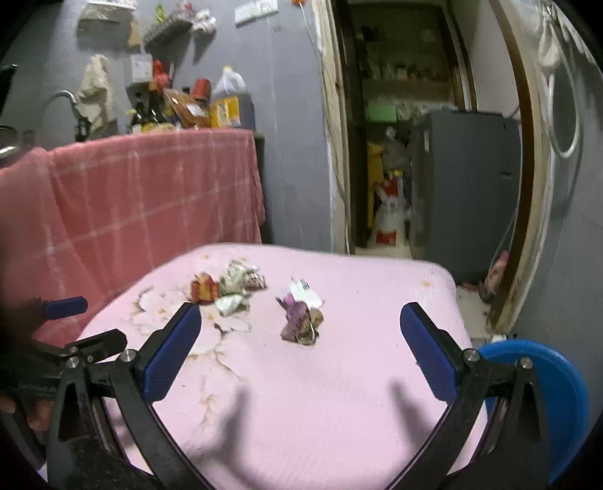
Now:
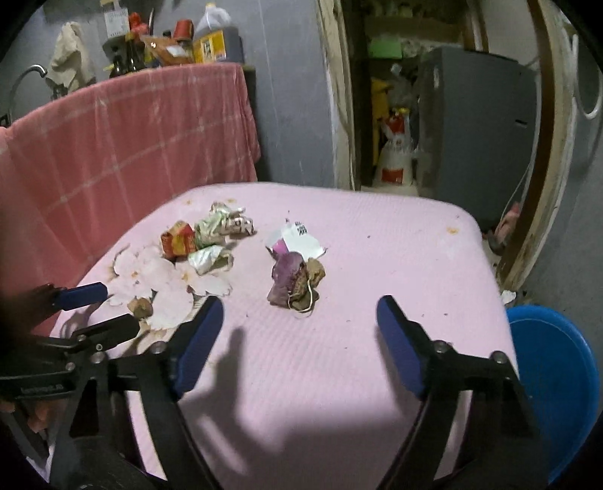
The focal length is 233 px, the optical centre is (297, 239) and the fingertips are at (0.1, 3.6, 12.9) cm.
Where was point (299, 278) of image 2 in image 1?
[305, 319]
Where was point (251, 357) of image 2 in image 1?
[269, 374]
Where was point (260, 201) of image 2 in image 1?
[271, 261]
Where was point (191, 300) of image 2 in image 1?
[219, 334]
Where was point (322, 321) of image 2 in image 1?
[323, 352]
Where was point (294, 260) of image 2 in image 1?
[302, 306]
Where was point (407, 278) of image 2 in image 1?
[388, 320]
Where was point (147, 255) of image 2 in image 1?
[173, 297]
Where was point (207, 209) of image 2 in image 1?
[225, 265]
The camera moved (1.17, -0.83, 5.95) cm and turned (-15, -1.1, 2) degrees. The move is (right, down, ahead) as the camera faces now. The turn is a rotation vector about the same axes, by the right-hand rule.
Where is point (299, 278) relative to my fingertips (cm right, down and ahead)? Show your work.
Same point in image 1: (305, 319)
Lens distortion: too large to triangulate
Estimated depth ≈ 15.4 cm
Right of the camera = (x − centre x) × depth / focal length = (299 − 297) × 15.4 / 233 = 0.1 cm
Down from the camera = (y − centre y) × depth / focal length = (278 − 239) × 15.4 / 233 = 2.6 cm
From the fingertips = (right, down, depth) − fingertips = (0.1, 2.6, 15.4) − (0.1, 3.6, 12.9) = (0.0, -1.0, 2.5) cm
Is that point where the fingertips would close? no
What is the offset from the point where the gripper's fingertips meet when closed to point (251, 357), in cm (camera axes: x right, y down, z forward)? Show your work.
Same point in image 1: (269, 374)
Lens distortion: too large to triangulate
Estimated depth ≈ 12.0 cm
Right of the camera ≈ -2.6 cm
Down from the camera ≈ 6.9 cm
From the fingertips = (right, down, depth) − fingertips = (-2.6, 6.9, 12.0) − (0.1, 3.6, 12.9) = (-2.7, 3.3, -0.9) cm
Is that point where the fingertips would close? no
